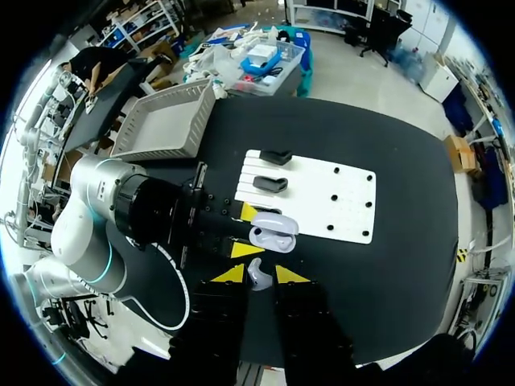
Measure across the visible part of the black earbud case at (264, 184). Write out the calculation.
Actual size ≈ 6.7 cm
Endpoints: (252, 183), (287, 186)
Apparent size = √((287 - 252)² + (186 - 183)²) = 35 px
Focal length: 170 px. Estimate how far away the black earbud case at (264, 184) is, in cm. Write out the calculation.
Depth = focal length × actual size / apparent size = 170 × 6.7 / 35 = 32.5 cm
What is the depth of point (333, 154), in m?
0.350
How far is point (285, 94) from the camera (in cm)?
65.4
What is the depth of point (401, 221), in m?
0.294
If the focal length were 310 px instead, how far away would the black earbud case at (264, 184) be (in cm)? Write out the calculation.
Depth = focal length × actual size / apparent size = 310 × 6.7 / 35 = 59.3 cm
